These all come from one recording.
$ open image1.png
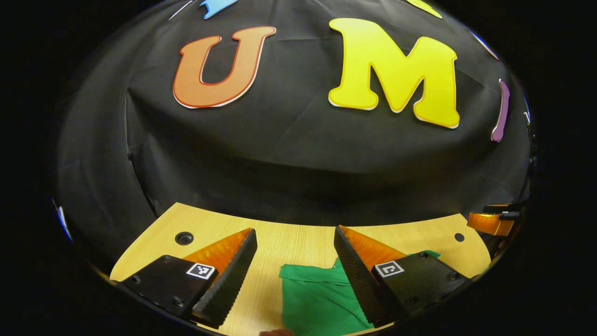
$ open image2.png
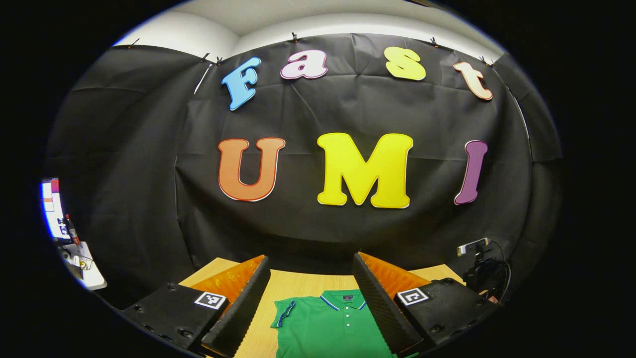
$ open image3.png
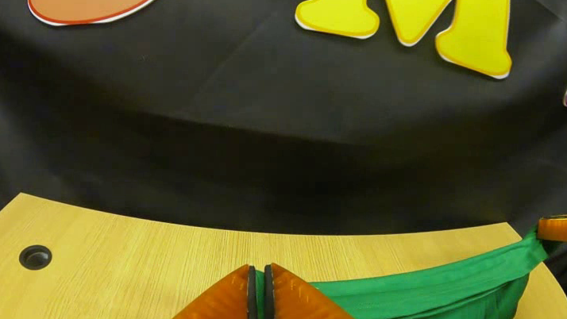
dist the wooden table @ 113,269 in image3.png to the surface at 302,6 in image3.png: 0.432 metres
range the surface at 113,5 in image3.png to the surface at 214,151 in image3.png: 0.256 metres
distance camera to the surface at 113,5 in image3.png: 0.194 metres
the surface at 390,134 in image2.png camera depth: 0.471 metres
